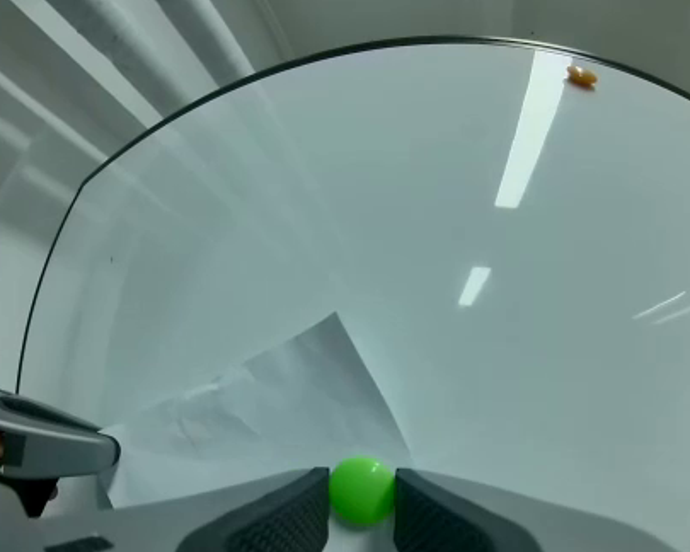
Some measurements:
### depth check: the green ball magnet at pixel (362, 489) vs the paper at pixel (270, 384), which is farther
paper

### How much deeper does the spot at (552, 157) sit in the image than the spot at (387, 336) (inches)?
0.8

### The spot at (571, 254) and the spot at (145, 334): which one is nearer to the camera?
spot at (571, 254)

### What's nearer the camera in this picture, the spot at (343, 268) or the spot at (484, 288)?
spot at (484, 288)

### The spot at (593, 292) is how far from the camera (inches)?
3.7

